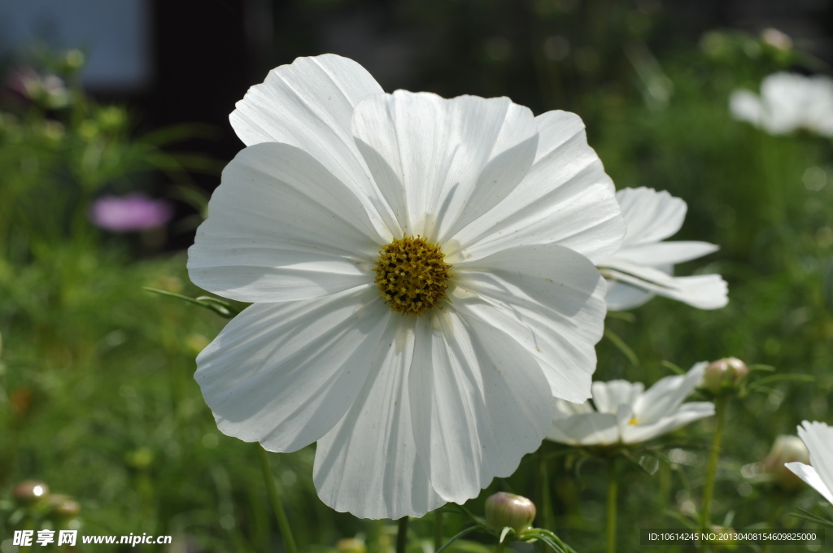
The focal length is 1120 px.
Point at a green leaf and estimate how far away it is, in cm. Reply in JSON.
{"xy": [202, 302], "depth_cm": 20.9}
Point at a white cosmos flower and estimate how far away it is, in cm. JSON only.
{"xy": [361, 235], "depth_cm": 22.3}
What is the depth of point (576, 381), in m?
0.205
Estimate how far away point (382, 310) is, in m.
0.226
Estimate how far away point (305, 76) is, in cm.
21.2
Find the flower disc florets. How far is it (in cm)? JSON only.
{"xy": [412, 275], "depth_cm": 22.1}
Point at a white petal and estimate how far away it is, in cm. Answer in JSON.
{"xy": [377, 443], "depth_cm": 21.1}
